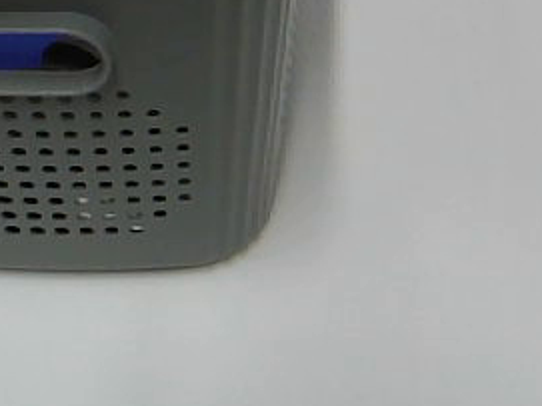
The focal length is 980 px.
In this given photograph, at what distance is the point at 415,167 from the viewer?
489 millimetres

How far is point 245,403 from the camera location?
1.326 feet

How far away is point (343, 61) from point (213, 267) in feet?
0.50

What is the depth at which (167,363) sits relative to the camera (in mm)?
415

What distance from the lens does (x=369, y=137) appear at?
1.641ft

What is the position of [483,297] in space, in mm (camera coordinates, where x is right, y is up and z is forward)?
(93, -41, 442)

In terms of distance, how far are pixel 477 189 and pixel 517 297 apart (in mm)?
62

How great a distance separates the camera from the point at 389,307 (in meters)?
0.44

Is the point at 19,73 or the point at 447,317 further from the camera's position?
the point at 447,317

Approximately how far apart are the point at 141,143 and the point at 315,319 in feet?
0.39

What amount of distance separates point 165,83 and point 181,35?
2.3cm

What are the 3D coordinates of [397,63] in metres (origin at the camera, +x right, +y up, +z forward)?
(0.068, 0.076, 0.536)

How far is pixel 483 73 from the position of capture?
53.3 cm

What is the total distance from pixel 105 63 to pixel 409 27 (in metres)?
0.27

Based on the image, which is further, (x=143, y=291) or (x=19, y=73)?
(x=143, y=291)

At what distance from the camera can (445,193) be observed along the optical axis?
18.87 inches

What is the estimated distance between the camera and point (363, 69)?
53.2 centimetres

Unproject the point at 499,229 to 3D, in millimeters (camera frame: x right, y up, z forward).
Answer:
(105, -12, 467)

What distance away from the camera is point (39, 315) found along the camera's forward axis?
1.399 feet

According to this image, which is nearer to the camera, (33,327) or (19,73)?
(19,73)

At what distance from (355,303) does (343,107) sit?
0.12 meters
